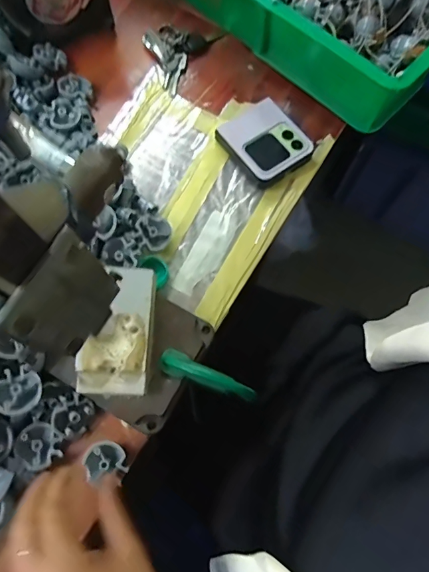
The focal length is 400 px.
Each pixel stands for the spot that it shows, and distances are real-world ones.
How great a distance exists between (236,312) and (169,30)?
37.6 cm

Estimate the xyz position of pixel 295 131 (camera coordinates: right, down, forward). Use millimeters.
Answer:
(90, -172, 446)

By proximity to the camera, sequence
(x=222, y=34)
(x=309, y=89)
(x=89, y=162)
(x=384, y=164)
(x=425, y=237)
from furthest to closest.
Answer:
1. (x=425, y=237)
2. (x=384, y=164)
3. (x=222, y=34)
4. (x=309, y=89)
5. (x=89, y=162)

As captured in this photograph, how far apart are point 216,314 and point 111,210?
0.480 feet

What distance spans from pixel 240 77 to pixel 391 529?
48.7 cm

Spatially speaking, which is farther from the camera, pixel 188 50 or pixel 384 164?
pixel 384 164

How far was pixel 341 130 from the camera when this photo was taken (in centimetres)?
47.0

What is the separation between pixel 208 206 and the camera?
0.437m

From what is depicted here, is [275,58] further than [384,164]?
No

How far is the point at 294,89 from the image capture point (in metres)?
0.482

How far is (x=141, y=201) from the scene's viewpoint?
42.8 cm

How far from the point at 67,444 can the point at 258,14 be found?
489 millimetres

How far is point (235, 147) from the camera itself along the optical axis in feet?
1.444

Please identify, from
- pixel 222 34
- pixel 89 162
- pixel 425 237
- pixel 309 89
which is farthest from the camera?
pixel 425 237

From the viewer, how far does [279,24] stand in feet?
1.409

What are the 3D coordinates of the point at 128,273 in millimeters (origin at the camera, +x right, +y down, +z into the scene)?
(-77, -12, 357)

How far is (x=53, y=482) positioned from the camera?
0.292 metres

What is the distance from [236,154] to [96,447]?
325 mm

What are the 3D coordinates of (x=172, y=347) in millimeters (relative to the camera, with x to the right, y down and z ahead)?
(-38, 55, 359)

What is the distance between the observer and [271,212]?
0.435 m

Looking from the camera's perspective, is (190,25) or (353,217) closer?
(190,25)

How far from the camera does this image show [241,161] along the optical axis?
0.439 m

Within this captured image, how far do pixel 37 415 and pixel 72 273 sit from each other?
8.90 inches
